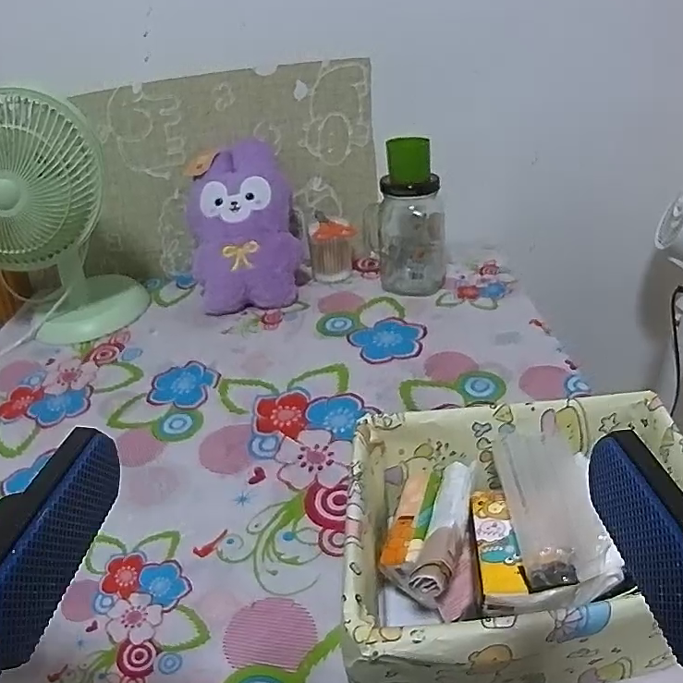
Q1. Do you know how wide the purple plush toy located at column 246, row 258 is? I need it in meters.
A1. 0.126 meters.

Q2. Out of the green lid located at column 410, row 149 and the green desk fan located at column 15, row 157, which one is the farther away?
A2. The green lid.

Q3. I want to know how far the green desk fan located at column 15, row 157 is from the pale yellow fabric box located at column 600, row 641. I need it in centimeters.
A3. 64.0 centimeters.

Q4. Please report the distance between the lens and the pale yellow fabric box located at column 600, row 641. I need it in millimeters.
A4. 200 millimeters.

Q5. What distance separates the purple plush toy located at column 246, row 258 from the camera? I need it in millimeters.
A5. 679 millimeters.

